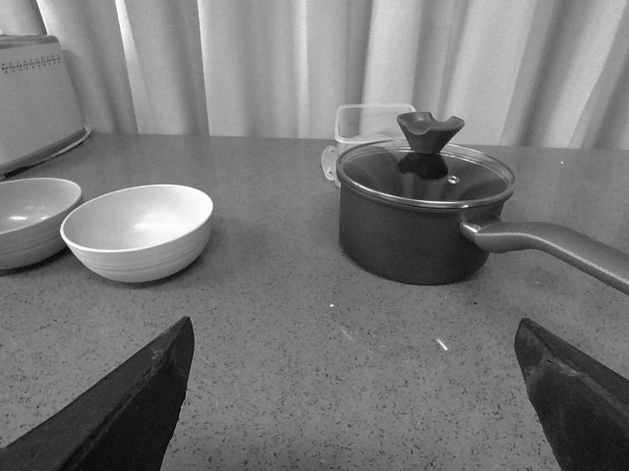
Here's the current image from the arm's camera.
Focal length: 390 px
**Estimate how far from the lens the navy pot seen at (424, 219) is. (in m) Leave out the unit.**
0.326

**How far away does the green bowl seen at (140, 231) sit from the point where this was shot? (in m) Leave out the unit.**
0.425

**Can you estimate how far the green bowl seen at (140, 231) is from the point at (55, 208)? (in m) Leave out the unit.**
0.111

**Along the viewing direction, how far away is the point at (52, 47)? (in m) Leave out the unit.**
0.668

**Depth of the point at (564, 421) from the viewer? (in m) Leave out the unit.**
0.083

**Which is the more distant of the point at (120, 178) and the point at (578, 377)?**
point at (120, 178)

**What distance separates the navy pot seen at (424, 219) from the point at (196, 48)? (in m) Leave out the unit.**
0.619

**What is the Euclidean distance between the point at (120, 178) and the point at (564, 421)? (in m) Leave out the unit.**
0.644

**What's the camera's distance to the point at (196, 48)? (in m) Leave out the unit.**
0.732

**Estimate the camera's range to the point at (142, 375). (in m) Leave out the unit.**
0.076

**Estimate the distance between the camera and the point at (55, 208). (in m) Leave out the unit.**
0.444

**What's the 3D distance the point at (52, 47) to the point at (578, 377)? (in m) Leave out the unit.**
0.856

